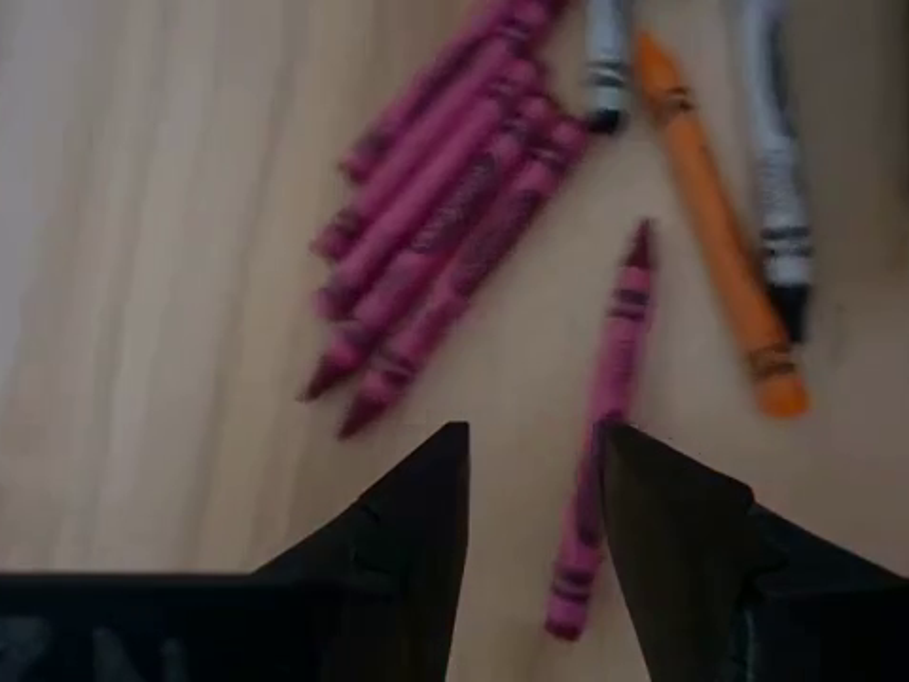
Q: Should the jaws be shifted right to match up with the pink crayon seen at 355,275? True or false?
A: False
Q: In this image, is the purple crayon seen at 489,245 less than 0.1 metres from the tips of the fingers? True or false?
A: True
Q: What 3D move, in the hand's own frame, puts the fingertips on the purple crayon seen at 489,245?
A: The gripper should go 0.011 metres left, 0.029 metres up and 0.044 metres forward.
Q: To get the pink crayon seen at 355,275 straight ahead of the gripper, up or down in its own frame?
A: To aim directly at the pink crayon seen at 355,275, the end effector must shift, in its own frame, up.
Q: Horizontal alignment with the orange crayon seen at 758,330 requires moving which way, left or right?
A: Right, I think.
